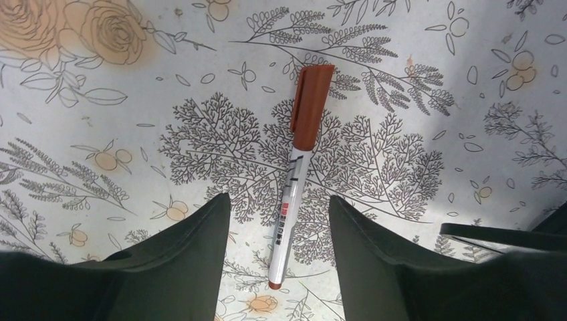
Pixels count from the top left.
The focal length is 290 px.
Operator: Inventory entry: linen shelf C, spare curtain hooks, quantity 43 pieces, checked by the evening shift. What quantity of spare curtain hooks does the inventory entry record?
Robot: The entry records 43 pieces.
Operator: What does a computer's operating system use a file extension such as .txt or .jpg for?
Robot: It uses the extension to help tell what type of file it is and which program should open it.
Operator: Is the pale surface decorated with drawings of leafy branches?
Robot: Yes, it is covered with outlined leafy branches.
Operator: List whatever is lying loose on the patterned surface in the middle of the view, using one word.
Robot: Marker
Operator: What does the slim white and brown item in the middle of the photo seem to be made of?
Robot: Hard plastic
Operator: How far to go forward till I'm level with the brown cap located at (311, 110)? Reply in plain English.
Robot: 0.023 metres forward.
Operator: To center the gripper on the brown cap located at (311, 110), go left or right? Reply in plain English.
Robot: For the brown cap located at (311, 110), it's right.
